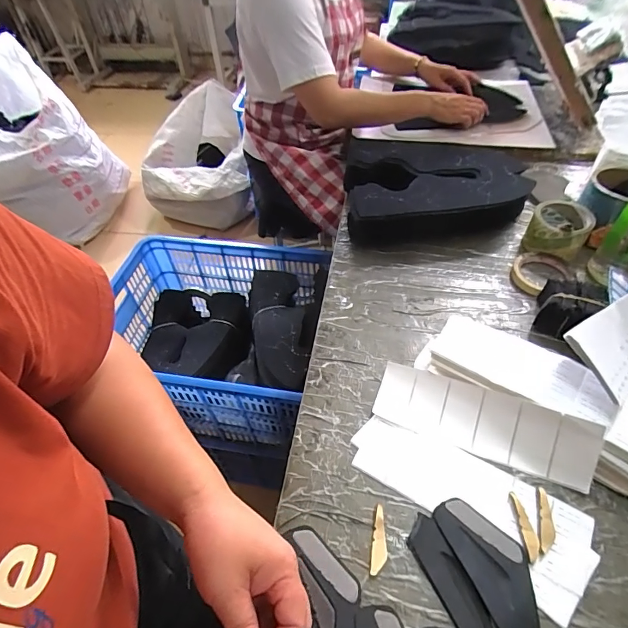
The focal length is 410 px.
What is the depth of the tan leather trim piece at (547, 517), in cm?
43.9
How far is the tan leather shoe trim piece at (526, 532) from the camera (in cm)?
43.6
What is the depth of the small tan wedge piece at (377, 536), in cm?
43.8
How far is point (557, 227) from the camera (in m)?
0.68
